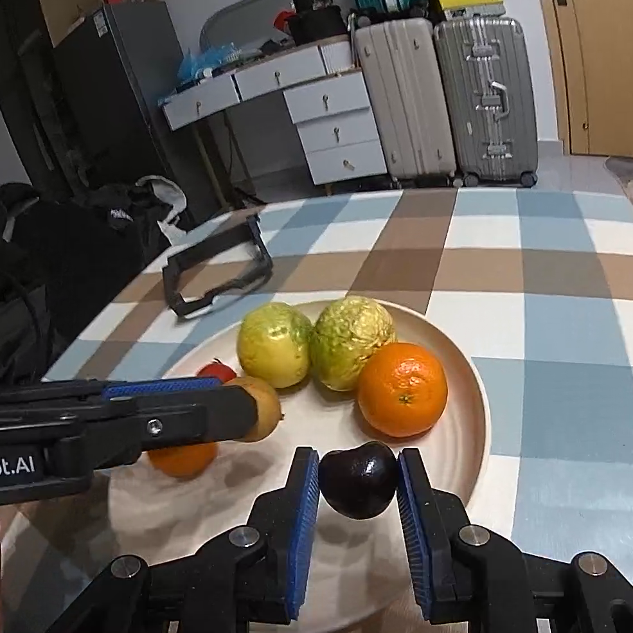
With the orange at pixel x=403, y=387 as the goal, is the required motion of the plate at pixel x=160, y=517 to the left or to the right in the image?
Right
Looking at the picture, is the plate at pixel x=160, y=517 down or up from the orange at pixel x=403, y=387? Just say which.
Down
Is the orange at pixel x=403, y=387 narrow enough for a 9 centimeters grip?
Yes
